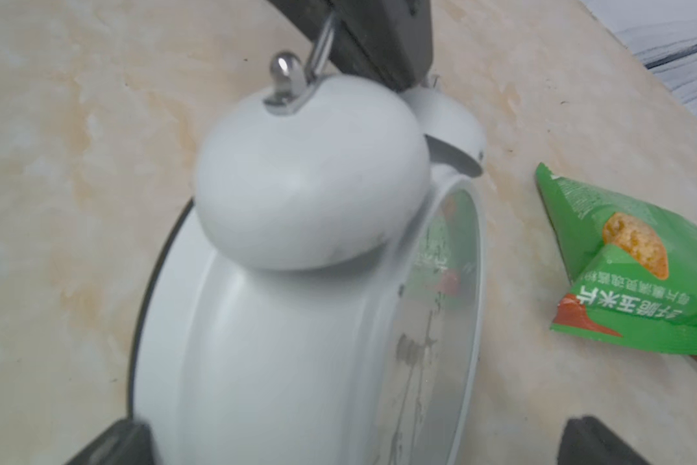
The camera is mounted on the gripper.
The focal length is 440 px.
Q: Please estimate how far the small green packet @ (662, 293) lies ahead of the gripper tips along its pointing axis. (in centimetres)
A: Around 9.0 cm forward.
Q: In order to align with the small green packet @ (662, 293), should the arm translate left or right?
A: Right, I think.
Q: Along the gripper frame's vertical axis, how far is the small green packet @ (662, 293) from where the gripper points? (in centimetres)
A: Shift 4.3 cm down.
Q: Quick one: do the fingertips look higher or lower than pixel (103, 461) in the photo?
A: In the photo, the fingertips appear higher than pixel (103, 461).
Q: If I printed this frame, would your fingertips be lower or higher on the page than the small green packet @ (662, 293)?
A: The fingertips are lower in the frame.
